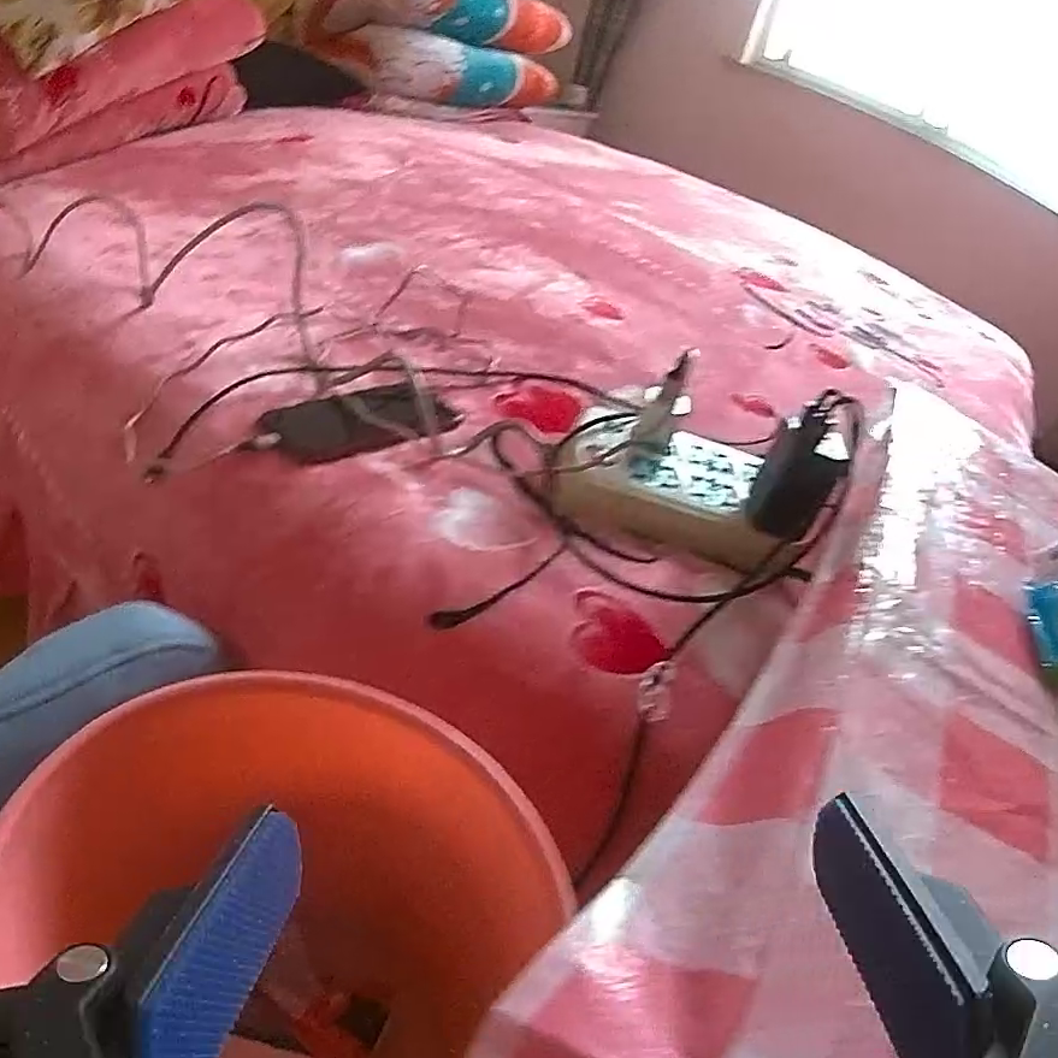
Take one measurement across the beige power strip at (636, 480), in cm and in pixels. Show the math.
Actual span ≈ 12.3 cm
Endpoints: (558, 460), (744, 509)
Span in pixels = sqrt((744 - 558)^2 + (509 - 460)^2) = 192 px
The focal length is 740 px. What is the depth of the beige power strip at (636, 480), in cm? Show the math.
Distance from the camera = focal length * actual span / span in pixels = 740 * 12.3 / 192 = 47.4 cm
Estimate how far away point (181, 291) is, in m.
0.567
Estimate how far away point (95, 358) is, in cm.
48.2
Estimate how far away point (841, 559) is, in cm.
33.8
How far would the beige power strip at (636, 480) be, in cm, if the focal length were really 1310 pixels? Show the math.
Distance from the camera = focal length * actual span / span in pixels = 1310 * 12.3 / 192 = 83.9 cm
